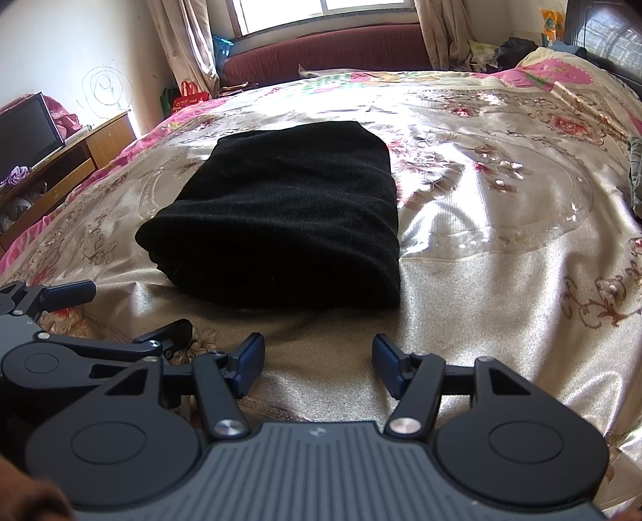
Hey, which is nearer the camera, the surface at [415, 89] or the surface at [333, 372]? the surface at [333, 372]
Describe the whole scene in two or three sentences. A folded black cloth lies on a bed covered with a shiny, pale gold bedspread decorated with flowers and pink edging. Dark gripper jaws reach in from the bottom of the view, and a wooden piece of furniture with a dark screen on it stands to the left. Behind the bed are a window with beige curtains and a dark red padded surface.
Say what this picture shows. It shows a gripper in front of a folded black cloth on a bed with a shiny floral cover.
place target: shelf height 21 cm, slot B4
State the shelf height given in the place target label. The shelf height is 21 cm.
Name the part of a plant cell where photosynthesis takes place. The chloroplast
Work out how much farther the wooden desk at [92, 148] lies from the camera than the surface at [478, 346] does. 92.1 cm
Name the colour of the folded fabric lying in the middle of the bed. Black
